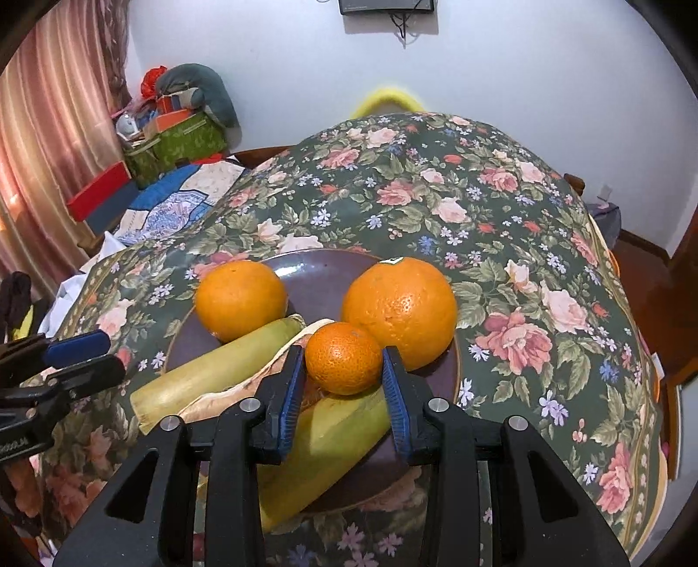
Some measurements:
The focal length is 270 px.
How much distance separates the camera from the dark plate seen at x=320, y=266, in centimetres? 21.8 centimeters
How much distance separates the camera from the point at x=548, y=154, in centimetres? 91.5 centimeters
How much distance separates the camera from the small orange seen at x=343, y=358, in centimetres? 10.5 centimeters
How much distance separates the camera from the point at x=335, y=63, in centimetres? 93.5 centimeters
